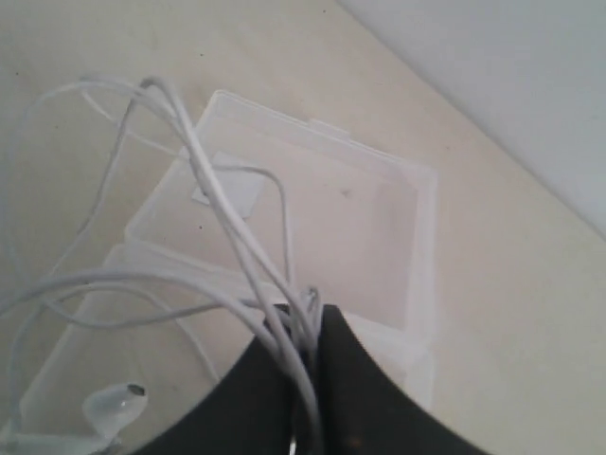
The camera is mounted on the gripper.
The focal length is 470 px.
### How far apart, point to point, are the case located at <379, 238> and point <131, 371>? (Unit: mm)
Between the case located at <379, 238> and point <131, 371>, the distance is 113 millimetres.

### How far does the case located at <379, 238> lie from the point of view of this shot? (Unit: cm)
The camera sees the case located at <379, 238> at a depth of 20.7 centimetres.

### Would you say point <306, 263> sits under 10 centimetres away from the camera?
Nope.

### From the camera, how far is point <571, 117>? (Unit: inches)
The distance from the camera to point <571, 117> is 9.4 inches.

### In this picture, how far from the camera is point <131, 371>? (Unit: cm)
Point <131, 371> has a depth from the camera of 14.4 centimetres.

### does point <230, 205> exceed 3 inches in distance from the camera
Yep.

